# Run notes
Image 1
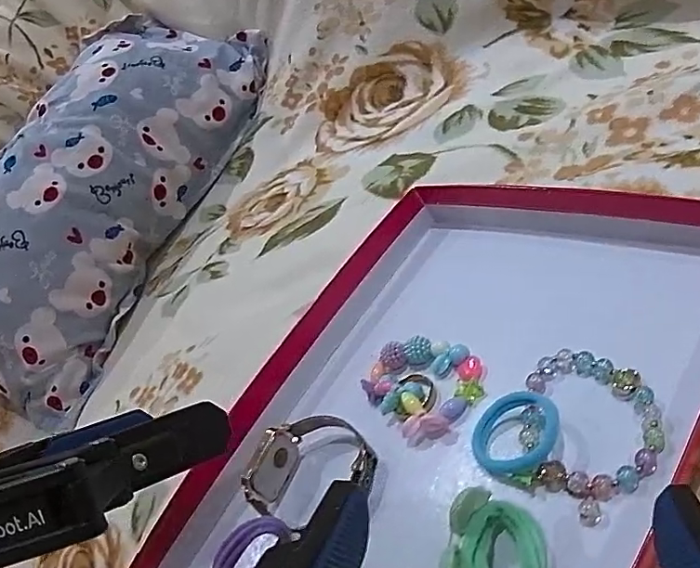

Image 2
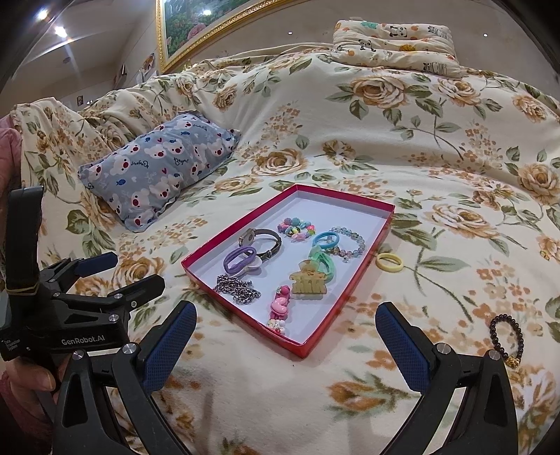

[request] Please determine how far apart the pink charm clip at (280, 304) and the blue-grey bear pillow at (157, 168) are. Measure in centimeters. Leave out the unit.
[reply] 58.1
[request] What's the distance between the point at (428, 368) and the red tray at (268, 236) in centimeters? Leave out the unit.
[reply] 31.5
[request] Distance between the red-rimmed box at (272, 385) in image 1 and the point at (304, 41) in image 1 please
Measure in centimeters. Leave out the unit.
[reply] 47.3
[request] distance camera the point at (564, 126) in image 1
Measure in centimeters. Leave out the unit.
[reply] 38.6
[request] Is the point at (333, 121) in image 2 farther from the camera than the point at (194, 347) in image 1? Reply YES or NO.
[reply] YES
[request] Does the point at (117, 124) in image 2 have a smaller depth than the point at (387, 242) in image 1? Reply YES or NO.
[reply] NO
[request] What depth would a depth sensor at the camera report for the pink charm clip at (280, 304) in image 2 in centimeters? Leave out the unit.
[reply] 22.3
